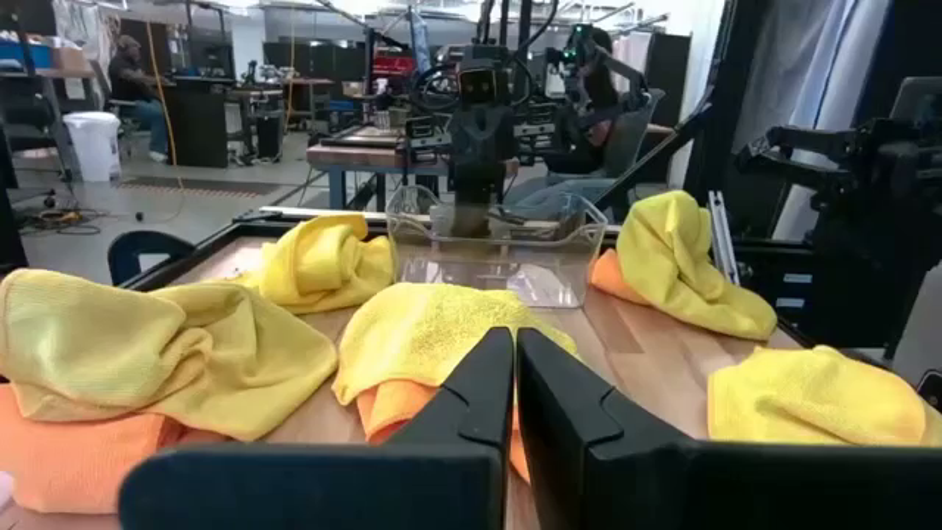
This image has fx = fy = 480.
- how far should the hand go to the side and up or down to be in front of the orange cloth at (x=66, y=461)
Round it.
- 9 inches left, 5 inches down
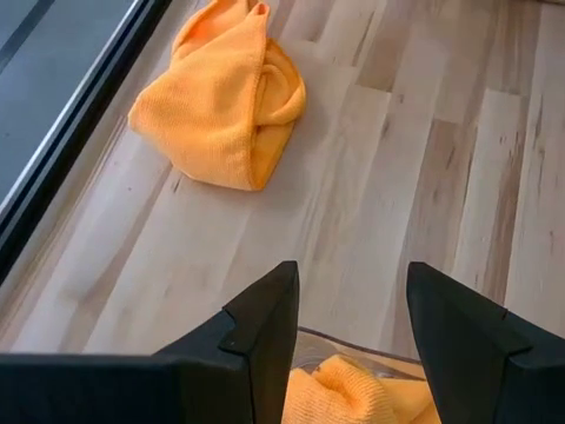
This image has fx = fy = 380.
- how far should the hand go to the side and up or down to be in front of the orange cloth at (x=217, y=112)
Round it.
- 4 inches left, 1 inch up
